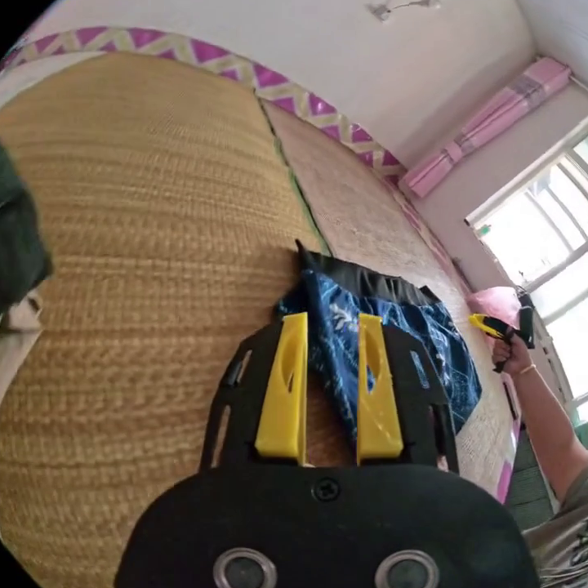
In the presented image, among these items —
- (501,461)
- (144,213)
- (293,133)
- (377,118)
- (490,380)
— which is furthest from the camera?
(377,118)

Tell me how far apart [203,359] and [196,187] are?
0.24 metres

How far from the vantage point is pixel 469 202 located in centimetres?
131.0

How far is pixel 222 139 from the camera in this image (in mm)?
439

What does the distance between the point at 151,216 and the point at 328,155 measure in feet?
3.04

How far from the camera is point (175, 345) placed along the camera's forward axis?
6.81 inches

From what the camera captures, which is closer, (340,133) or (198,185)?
(198,185)

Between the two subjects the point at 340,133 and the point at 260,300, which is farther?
the point at 340,133

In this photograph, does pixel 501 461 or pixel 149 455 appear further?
pixel 501 461

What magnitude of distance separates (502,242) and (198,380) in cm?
193.5

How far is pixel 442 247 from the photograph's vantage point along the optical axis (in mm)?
1427

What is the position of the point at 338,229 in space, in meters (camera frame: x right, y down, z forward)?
(0.096, -0.146, 0.499)

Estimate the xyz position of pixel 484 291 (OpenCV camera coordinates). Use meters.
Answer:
(0.933, -0.030, 0.885)

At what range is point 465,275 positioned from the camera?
131.8 centimetres

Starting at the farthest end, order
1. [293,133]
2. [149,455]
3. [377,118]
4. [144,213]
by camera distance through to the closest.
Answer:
1. [377,118]
2. [293,133]
3. [144,213]
4. [149,455]

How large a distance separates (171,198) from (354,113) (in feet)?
5.12

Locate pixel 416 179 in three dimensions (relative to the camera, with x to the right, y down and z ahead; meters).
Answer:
(0.914, -0.921, 1.509)

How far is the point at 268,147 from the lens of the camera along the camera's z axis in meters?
0.56

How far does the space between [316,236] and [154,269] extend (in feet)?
0.91

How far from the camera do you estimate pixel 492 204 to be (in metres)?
1.21

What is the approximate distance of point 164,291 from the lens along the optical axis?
0.639 ft

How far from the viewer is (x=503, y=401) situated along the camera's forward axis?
56.6cm

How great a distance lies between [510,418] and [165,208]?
45.79 inches
